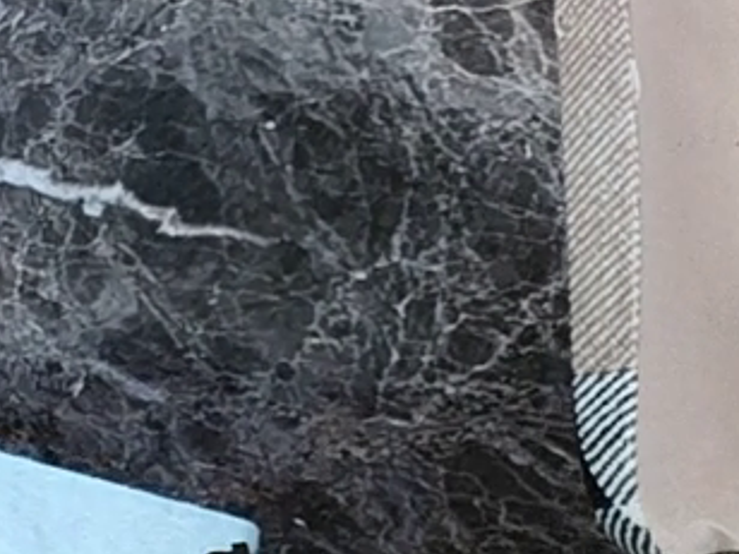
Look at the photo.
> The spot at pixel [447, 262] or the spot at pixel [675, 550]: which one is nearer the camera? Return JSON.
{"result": "spot at pixel [675, 550]"}
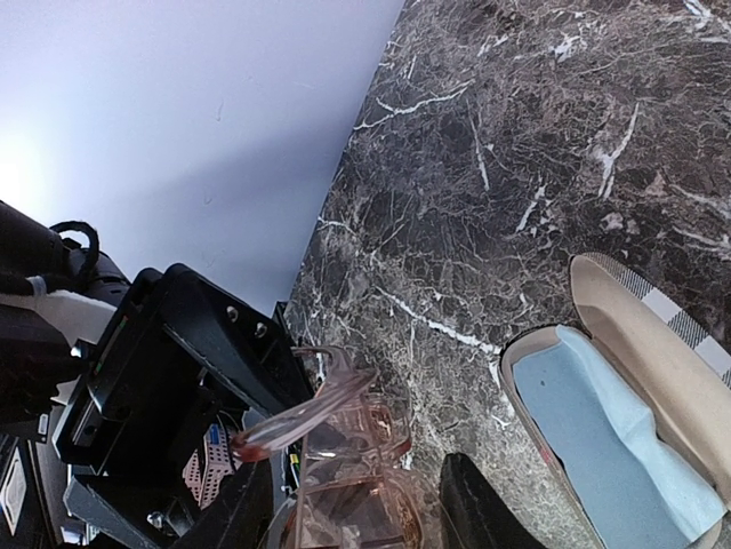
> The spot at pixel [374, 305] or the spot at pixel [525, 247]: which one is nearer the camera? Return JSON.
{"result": "spot at pixel [525, 247]"}
